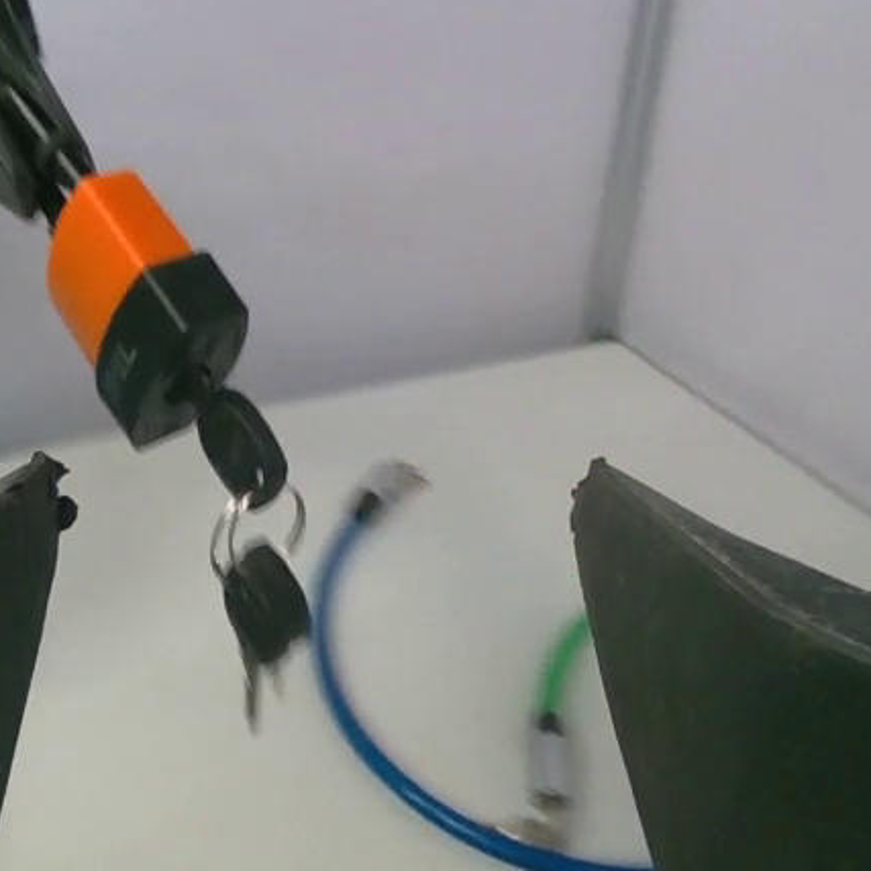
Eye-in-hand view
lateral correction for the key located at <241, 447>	left
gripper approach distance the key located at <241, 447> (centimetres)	1.8
